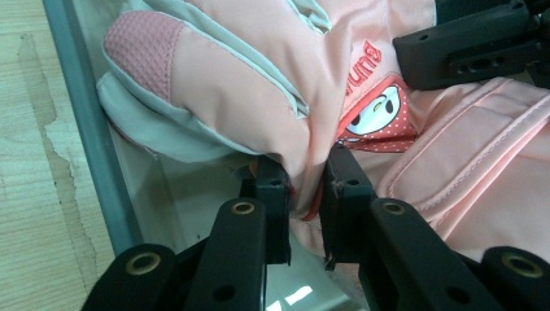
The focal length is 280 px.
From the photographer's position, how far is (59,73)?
15.2 centimetres

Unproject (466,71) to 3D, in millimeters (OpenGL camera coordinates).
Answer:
(67, 29, -98)

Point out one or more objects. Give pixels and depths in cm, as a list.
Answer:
- glove (260, 84): 7.6 cm

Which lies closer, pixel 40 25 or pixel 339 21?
pixel 339 21

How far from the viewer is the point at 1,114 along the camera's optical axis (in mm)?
141

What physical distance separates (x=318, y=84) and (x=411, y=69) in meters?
0.04

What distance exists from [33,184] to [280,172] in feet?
0.43

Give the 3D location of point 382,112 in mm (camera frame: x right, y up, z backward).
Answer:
(42, 17, -111)

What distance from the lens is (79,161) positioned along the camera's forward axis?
0.474ft

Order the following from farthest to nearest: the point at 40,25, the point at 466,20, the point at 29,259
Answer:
the point at 40,25
the point at 29,259
the point at 466,20

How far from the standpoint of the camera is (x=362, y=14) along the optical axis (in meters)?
0.09

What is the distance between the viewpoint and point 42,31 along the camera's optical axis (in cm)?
15.5

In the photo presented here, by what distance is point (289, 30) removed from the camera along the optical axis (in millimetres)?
78

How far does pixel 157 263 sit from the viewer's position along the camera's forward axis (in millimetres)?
54

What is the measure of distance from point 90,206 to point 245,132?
0.364 feet

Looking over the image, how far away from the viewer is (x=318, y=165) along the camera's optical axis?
90 mm

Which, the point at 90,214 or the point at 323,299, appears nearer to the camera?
the point at 90,214

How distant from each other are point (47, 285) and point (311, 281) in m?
0.13
